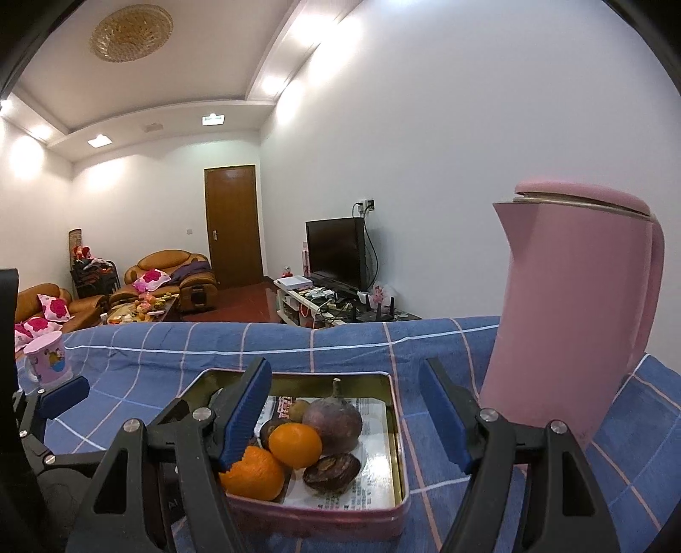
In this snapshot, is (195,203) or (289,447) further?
(195,203)

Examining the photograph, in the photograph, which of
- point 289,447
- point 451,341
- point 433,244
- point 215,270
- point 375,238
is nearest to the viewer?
point 289,447

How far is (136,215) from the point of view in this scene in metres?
3.093

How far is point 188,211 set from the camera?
140.41 inches

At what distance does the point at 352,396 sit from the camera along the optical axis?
256 millimetres

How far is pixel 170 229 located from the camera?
11.348 feet

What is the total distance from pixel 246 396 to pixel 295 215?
2919 mm

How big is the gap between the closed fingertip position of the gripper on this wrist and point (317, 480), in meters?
0.095

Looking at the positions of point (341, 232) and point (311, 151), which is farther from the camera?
point (311, 151)

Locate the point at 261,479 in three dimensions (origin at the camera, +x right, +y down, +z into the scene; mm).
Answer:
(-55, 126, 137)

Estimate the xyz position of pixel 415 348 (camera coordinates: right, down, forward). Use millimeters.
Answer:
(82, 62, 283)

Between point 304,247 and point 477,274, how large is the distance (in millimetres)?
1721

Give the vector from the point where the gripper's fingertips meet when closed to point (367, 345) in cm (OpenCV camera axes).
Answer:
(2.6, 2.3, 16.4)

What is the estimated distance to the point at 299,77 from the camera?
2.186m

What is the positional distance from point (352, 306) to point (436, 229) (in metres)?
0.634

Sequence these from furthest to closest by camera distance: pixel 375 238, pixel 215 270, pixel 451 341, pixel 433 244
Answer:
1. pixel 215 270
2. pixel 375 238
3. pixel 433 244
4. pixel 451 341

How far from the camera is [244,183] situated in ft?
12.992

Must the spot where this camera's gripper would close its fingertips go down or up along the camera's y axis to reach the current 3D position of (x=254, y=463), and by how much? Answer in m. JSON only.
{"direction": "down", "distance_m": 0.082}

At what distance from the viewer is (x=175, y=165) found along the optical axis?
3.279 metres

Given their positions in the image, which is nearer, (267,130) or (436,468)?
(436,468)

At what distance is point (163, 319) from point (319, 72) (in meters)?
2.542

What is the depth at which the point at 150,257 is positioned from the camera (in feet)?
10.233

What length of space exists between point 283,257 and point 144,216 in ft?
8.238

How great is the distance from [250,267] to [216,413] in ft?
14.908

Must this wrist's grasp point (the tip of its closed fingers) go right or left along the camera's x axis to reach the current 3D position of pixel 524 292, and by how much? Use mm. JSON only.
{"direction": "right", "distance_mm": 125}

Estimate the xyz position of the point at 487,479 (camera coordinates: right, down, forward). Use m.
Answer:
(0.037, 0.048, 0.047)

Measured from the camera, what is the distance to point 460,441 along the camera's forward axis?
68 mm
